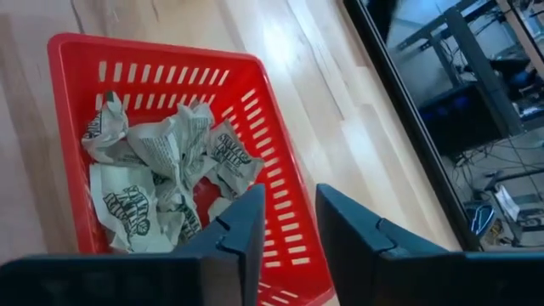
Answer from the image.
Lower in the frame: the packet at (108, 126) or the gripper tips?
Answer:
the gripper tips
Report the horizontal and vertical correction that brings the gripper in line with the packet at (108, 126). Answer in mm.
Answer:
left 94, then up 19
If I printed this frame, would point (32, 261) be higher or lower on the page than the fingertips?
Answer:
lower
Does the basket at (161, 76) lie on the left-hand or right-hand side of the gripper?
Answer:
left
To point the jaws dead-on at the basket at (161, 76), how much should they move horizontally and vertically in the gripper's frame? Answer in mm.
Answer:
left 73, then up 41
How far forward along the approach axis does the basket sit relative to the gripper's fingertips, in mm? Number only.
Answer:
66
